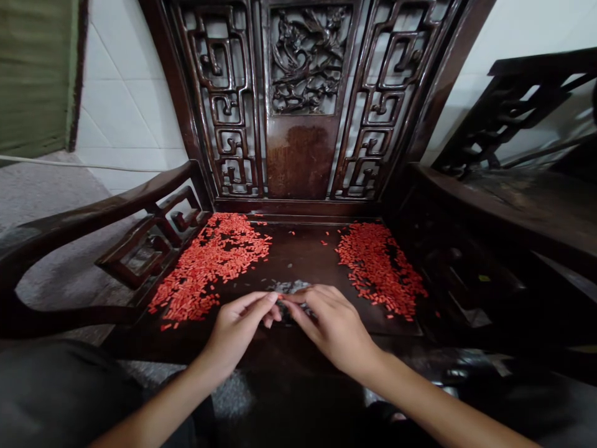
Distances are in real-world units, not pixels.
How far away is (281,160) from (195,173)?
0.243 meters

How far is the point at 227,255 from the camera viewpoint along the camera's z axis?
48.0cm

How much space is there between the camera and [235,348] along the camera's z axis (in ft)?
0.754

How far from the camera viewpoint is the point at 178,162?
594 mm

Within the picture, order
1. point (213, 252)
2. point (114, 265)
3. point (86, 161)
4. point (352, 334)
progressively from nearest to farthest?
point (352, 334), point (114, 265), point (213, 252), point (86, 161)

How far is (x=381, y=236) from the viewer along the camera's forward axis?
1.879 ft

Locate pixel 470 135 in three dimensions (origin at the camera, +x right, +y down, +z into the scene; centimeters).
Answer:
(36.3, -25.0, 45.2)

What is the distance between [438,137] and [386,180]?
20.7cm

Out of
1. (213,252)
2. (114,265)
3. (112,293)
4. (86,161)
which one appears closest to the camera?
(114,265)

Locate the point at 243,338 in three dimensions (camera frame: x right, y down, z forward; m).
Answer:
(-0.069, 0.189, 0.237)

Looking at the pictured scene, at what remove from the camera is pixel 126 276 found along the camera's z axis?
0.997 ft

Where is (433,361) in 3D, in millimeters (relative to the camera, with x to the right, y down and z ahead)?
(209, 282, 326)

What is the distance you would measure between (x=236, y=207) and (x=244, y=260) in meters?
0.261

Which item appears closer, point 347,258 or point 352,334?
point 352,334

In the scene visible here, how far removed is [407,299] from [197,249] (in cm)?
49.4

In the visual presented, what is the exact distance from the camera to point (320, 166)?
523 mm

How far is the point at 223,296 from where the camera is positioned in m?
0.386

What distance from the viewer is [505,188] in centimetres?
46.6

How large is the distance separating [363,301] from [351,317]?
0.180 m

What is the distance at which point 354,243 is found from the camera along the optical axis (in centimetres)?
54.6

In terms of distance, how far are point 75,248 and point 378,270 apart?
3.159 feet
